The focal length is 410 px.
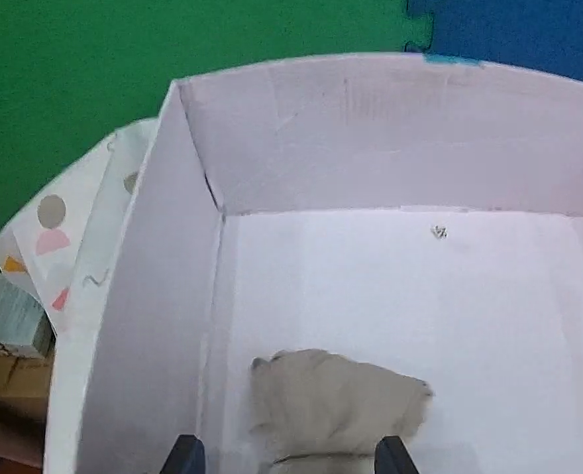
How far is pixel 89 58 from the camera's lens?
327 mm

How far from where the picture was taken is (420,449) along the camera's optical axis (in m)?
0.174

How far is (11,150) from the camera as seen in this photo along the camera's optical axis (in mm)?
387

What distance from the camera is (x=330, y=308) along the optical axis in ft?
0.741

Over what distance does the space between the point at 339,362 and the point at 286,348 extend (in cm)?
4.6

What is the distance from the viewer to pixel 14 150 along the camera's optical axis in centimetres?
38.9

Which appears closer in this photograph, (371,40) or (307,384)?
(307,384)

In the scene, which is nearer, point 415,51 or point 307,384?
point 307,384

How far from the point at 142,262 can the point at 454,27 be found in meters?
0.329

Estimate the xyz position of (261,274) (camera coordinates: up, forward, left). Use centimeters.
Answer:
(-2.3, 24.3, 1.8)

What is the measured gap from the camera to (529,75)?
180mm

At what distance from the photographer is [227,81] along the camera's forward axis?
19.5cm

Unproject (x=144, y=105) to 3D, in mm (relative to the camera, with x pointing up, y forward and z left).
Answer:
(137, 375, 142)

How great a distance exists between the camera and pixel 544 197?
248 millimetres

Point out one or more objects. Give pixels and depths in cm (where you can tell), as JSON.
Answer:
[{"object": "white box", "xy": [427, 161], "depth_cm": 23.3}, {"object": "green mat", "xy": [63, 10]}, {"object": "small carton", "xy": [4, 317], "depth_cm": 48.0}, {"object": "patterned cloth", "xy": [55, 235], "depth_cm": 33.2}]

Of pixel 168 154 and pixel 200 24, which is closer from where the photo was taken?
pixel 168 154

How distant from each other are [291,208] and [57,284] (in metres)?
0.227

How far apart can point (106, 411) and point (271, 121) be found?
0.540ft
